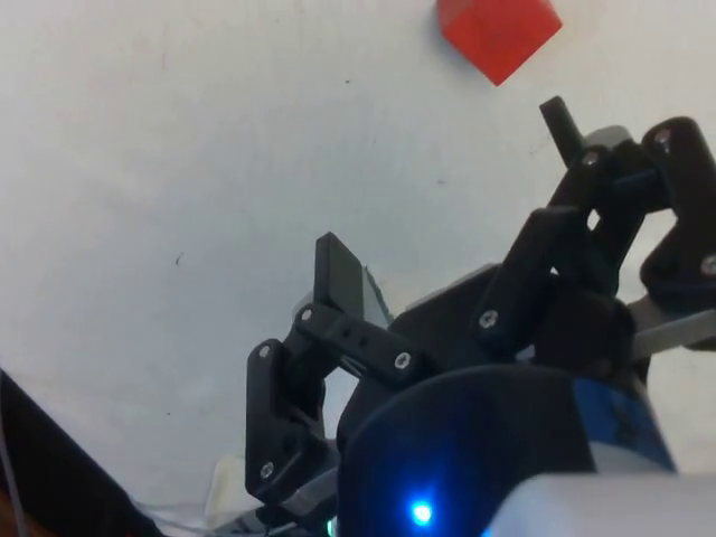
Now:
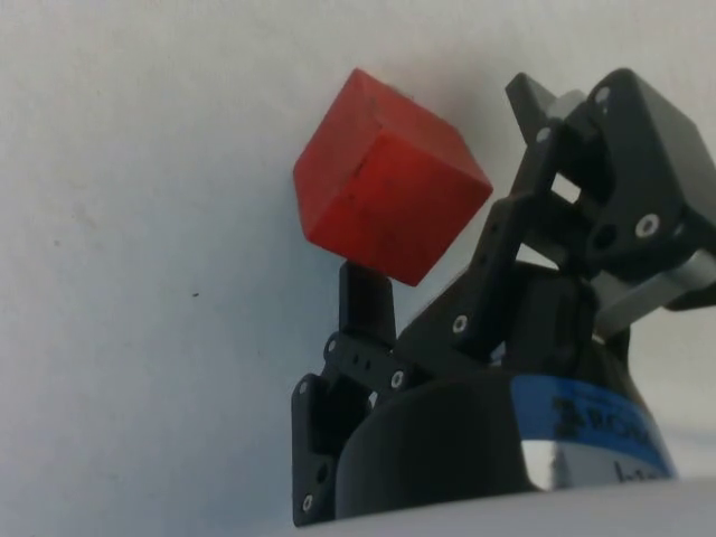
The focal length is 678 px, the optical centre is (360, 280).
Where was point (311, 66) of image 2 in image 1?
out of view
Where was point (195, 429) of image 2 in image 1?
[316, 191]
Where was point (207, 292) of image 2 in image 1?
[356, 82]
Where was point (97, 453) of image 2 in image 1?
[248, 192]
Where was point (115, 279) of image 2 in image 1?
[303, 56]
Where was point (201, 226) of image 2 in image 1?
[367, 30]
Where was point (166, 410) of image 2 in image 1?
[302, 169]
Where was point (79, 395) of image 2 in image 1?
[253, 141]
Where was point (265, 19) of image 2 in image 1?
out of view
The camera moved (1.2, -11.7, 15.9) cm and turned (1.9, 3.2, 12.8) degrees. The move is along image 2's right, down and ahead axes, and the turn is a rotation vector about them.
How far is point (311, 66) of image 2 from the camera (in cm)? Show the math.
Same point in image 1: out of view, so can't triangulate
Depth ≈ 24.7 cm
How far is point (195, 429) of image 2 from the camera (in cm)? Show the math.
Same point in image 1: (316, 191)
Lens distortion: small
With the camera's turn undone = (316, 191) rotated by (-1.9, -3.2, -12.8) degrees = (262, 229)
Shift in y = 229 - 429 = -200 px
Pixels from centre = 229 - 280 = -51 px
Depth = (focal length * move down - pixels from centre * move ahead) / shift = (678 * (-11.7) - (-51) * 15.9) / (-200) = (-7932.6 - (-810.9)) / (-200) = -7121.7 / (-200) = 35.6 cm
